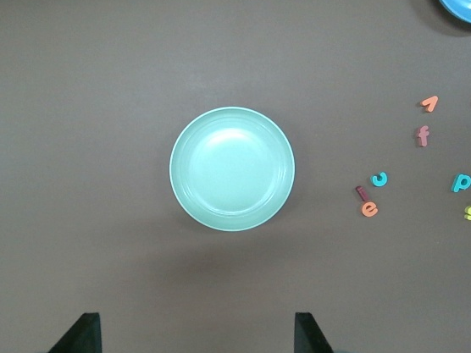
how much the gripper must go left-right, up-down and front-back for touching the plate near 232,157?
3.1 cm to the right, 9.1 cm up and 37.8 cm forward
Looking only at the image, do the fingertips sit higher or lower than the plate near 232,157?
lower
